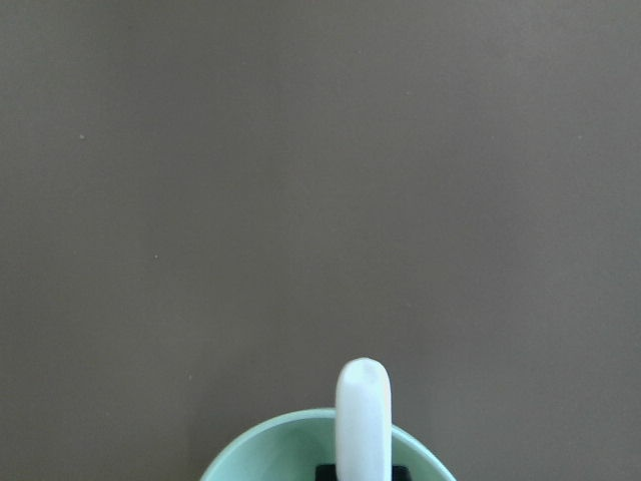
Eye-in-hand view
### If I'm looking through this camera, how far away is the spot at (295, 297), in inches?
roughly 10.2 in

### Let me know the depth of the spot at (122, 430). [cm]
roughly 26.9 cm

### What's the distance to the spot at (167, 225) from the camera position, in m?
roughly 0.276 m

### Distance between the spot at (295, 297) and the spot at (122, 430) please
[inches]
roughly 5.1 in

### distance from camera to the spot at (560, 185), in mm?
roughly 239 mm

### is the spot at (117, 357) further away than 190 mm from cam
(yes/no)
yes

